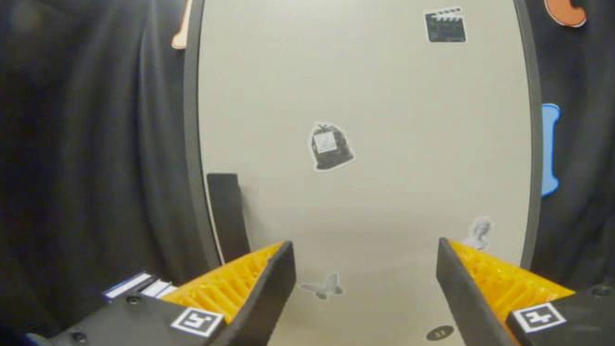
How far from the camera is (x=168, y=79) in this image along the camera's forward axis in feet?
2.84

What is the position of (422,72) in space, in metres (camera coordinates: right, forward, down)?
(0.104, 0.251, -0.105)

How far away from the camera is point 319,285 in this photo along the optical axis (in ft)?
1.01

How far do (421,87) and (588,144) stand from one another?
0.79 m

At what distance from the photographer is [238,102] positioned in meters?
0.27

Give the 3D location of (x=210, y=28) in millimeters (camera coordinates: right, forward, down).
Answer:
(-104, 261, -156)

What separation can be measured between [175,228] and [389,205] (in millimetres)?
805

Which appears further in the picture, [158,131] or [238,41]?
[158,131]

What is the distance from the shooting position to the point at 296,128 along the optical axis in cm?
27.2

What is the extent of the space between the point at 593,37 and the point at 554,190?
576mm

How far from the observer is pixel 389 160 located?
0.892ft

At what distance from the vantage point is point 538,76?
0.784 ft

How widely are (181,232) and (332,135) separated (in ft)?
2.60

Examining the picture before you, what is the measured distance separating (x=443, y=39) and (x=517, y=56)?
89 millimetres

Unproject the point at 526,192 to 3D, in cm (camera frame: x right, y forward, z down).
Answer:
(23.0, 26.9, 3.5)

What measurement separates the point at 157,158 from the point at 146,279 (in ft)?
1.50

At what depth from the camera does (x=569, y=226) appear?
2.239ft

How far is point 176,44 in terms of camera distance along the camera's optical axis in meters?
0.86

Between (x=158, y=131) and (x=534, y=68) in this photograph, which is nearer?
(x=534, y=68)

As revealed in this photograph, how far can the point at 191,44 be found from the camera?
0.27m
